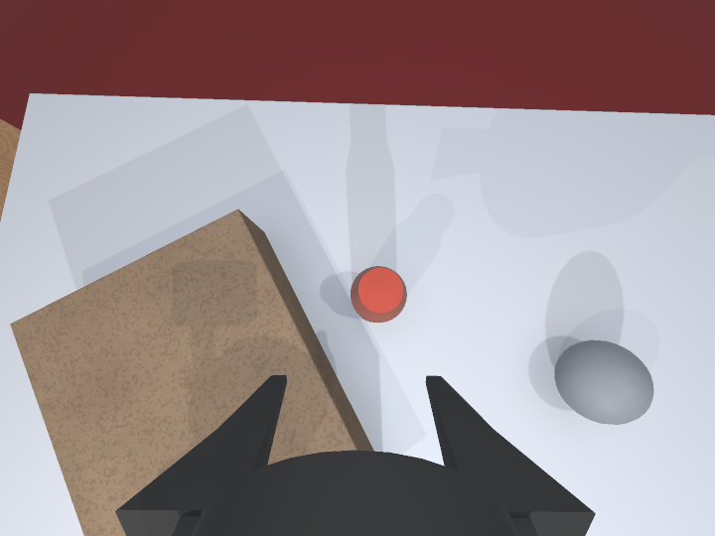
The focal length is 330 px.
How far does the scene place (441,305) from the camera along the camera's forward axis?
0.32 meters

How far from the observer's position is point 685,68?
1192 millimetres

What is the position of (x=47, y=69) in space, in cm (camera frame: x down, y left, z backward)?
(-74.4, 116.6, -124.1)

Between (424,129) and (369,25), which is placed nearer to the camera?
(424,129)

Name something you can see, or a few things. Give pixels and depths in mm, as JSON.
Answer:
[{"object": "ball", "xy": [604, 382], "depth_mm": 249}, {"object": "box", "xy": [177, 365], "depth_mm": 247}, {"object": "bottle", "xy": [378, 294], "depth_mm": 219}]

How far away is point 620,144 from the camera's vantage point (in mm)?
346

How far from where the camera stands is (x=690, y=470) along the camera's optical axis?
0.968 ft

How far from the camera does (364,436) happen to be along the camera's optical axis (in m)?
0.29

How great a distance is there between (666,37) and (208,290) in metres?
1.80

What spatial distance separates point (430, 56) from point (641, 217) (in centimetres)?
115.1

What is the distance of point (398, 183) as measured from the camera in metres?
0.34

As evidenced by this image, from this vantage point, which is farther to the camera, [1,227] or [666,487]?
[1,227]

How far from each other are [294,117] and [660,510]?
1.668 feet

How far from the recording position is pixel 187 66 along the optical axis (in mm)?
1232

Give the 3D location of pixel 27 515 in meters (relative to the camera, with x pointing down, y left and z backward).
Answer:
(0.225, 0.299, -0.299)

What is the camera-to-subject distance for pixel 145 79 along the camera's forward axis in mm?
1226

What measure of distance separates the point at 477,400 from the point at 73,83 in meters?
1.69
